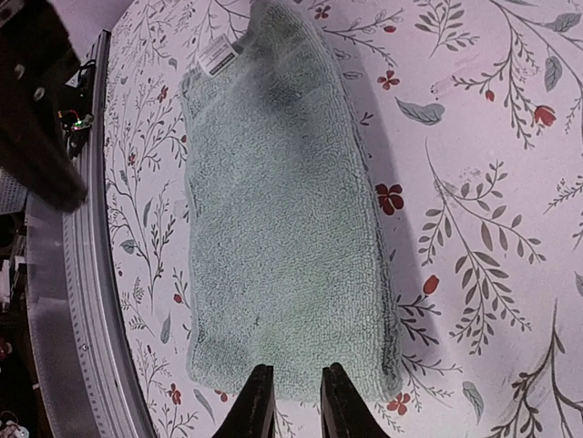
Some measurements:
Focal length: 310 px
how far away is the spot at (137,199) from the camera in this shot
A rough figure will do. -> About 28 centimeters.
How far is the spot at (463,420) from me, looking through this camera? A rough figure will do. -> About 11 centimeters.
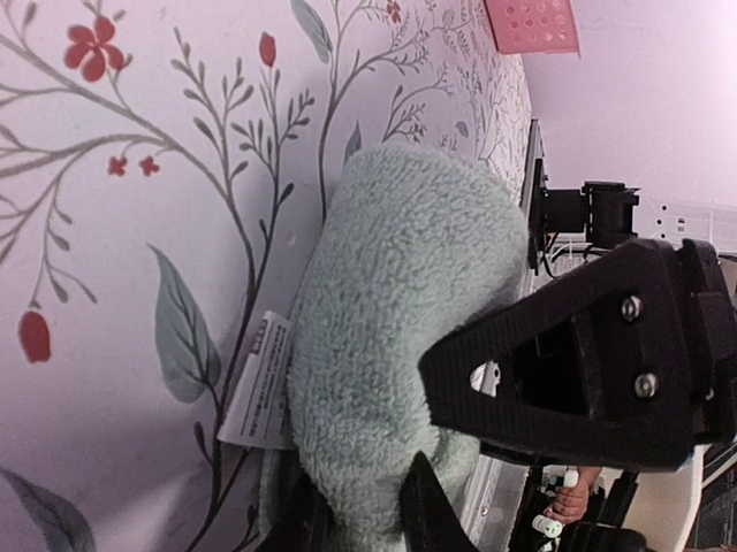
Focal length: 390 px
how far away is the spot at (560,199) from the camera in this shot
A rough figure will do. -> About 48 centimeters.
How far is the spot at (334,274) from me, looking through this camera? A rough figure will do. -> About 9 centimeters.
